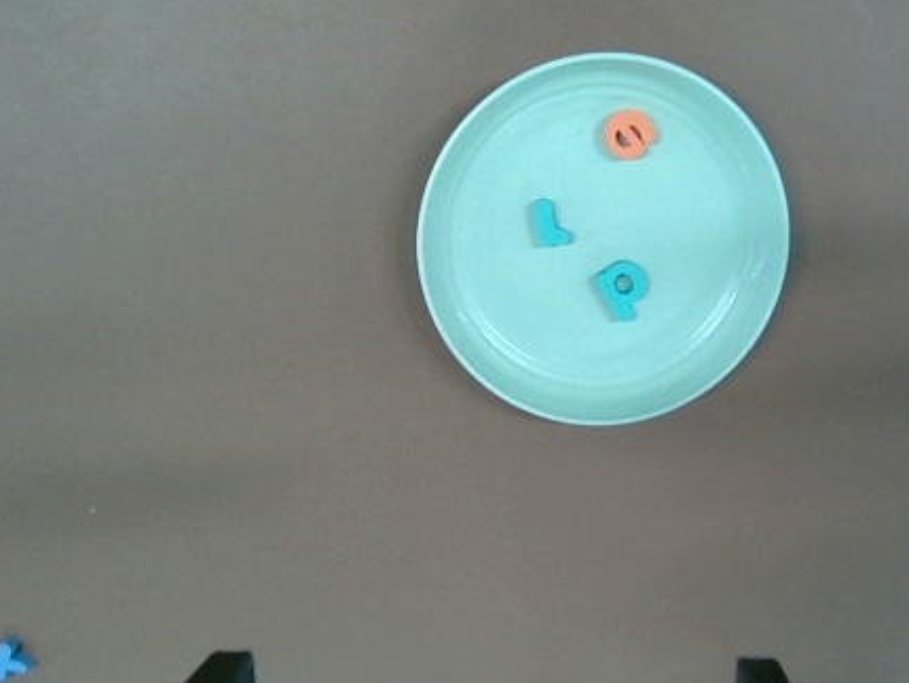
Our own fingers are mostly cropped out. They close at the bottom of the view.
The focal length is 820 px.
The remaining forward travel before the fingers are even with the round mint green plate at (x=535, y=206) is 292 millimetres.
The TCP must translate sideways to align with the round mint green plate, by 2 millimetres right.
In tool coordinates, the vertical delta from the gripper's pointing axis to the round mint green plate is 119 millimetres up.
